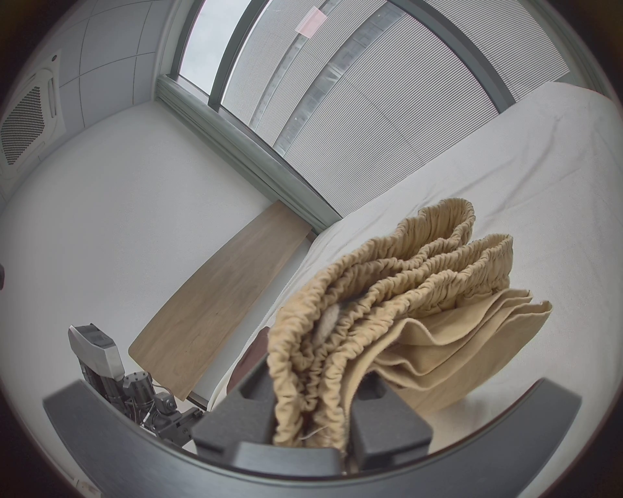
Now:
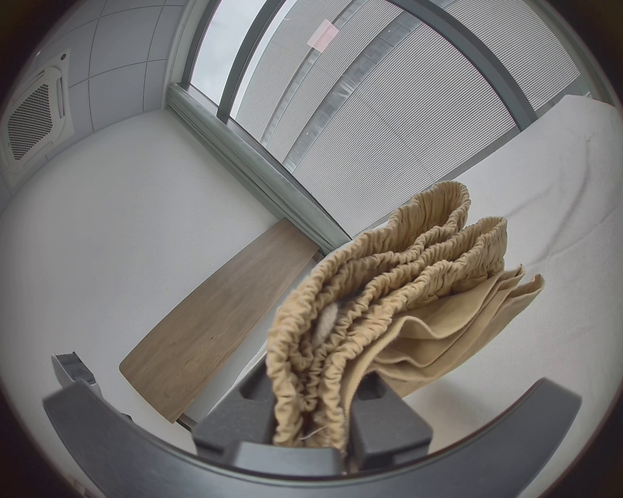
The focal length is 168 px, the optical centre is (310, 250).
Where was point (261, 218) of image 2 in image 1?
[255, 201]
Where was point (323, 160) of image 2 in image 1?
[313, 144]
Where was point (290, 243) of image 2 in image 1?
[284, 223]
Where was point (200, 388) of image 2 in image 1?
[208, 362]
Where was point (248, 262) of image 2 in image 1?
[246, 242]
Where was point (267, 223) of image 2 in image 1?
[261, 206]
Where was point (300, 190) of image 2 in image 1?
[292, 173]
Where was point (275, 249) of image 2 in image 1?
[271, 229]
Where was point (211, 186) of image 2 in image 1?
[206, 173]
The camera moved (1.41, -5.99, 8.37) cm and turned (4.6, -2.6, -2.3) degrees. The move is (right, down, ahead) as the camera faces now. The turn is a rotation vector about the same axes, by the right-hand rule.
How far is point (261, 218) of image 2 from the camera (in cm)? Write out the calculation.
Same point in image 1: (255, 201)
Lens distortion: small
Without the rotation = (255, 201) rotated by (-4.6, 2.6, 2.3) degrees = (266, 214)
Disparity in x = 266 - 261 = 5 px, too small to triangulate
Depth by eye ~ 131.7 cm
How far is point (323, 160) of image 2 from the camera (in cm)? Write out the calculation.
Same point in image 1: (313, 144)
Lens distortion: too large to triangulate
Depth by eye ~ 106.9 cm
